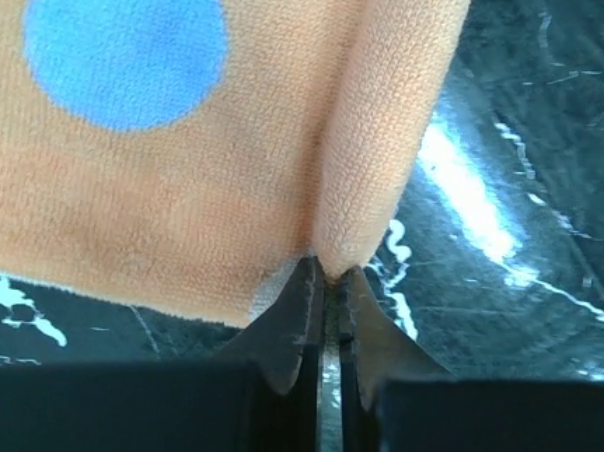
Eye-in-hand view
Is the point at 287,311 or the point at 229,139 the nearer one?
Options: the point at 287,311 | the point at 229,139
the point at 287,311
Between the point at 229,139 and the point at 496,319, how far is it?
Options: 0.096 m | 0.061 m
0.096 m
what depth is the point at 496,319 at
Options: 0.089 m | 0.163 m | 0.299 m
0.163 m
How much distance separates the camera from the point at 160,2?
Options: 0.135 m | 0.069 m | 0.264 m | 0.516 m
0.135 m
